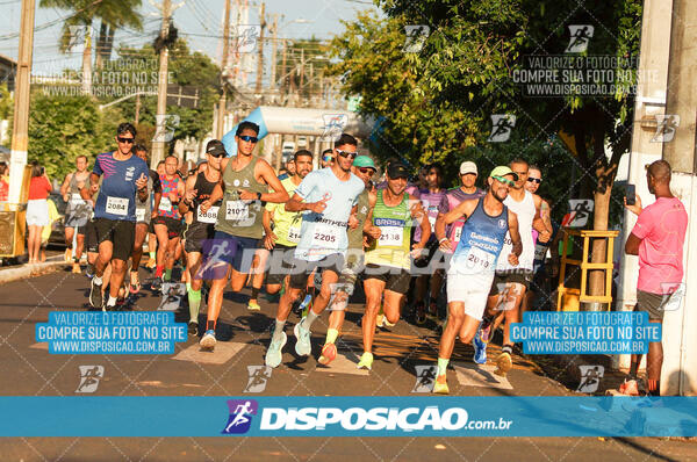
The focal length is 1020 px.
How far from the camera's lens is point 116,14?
6538 centimetres

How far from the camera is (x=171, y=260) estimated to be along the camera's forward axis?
48.9 feet

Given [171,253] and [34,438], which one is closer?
[34,438]

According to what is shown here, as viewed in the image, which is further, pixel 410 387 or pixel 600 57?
pixel 600 57

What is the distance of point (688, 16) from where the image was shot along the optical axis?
29.1 ft

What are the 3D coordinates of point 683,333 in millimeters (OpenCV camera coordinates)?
(2890, 887, 8781)

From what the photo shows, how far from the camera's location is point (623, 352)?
32.0 feet

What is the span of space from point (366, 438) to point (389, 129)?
2591cm

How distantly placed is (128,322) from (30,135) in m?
34.2

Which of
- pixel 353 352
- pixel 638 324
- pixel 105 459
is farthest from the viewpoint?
pixel 353 352

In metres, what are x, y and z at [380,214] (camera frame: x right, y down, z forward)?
(0.33, -0.17, 10.51)

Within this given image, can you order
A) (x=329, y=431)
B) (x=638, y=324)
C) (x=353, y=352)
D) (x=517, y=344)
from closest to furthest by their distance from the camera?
1. (x=329, y=431)
2. (x=638, y=324)
3. (x=353, y=352)
4. (x=517, y=344)

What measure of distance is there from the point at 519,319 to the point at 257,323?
3.45 m

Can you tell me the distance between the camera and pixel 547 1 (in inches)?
503

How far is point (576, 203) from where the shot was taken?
43.9 feet

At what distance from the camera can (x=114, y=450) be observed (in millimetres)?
6070

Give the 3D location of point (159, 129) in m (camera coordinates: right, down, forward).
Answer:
(-5.61, -3.02, 30.25)

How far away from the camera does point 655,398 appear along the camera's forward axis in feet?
28.0

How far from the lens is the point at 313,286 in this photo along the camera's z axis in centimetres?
1214

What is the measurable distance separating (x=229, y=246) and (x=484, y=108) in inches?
238

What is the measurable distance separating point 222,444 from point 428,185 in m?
8.73

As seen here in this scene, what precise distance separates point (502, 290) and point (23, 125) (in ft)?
40.7

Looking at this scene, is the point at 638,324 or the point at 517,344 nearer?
the point at 638,324
